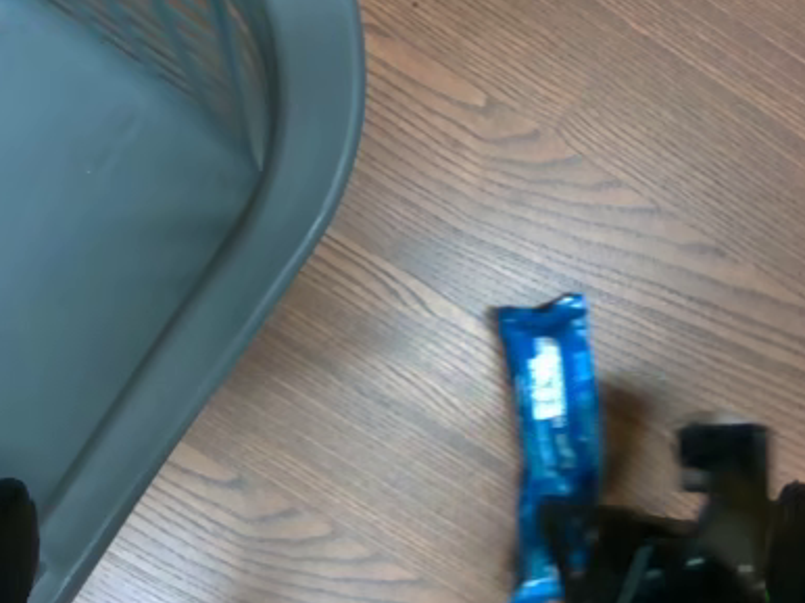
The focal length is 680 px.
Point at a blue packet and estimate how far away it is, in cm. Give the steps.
Location: (545, 332)
Edge pixels: (524, 453), (601, 450)
Size in the image = √((601 − 524)² + (453 − 450)²) = 77 px
Actual size ≈ 4.8 cm
Distance = focal length × actual size / size in the image = 680 × 4.8 / 77 = 42.4 cm
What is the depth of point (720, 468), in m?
0.33
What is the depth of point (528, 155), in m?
0.43
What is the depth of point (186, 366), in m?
0.15
